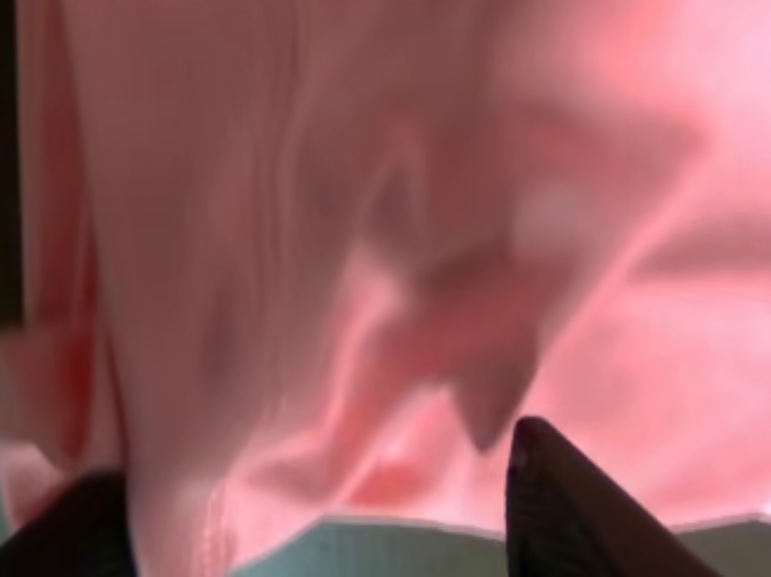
The approach depth from the fingertips to the pink fabric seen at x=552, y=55 is about 2 centimetres.
The planar move that aligns the end effector with the pink fabric is 3 centimetres to the right and 4 centimetres up.
